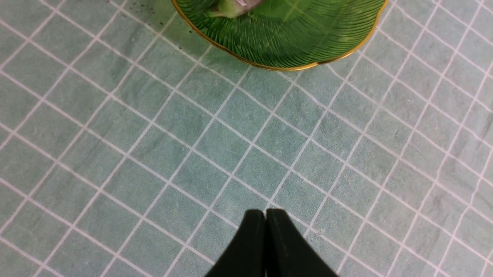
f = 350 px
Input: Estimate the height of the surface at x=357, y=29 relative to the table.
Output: It's 2.4cm up.
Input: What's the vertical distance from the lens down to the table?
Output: The camera is at 35.6cm.
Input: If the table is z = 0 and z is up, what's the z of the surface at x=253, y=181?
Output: It's 0.0cm up.
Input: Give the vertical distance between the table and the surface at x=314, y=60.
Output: Its height is 2.8cm.
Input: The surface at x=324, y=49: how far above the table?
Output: Its height is 1.6cm.
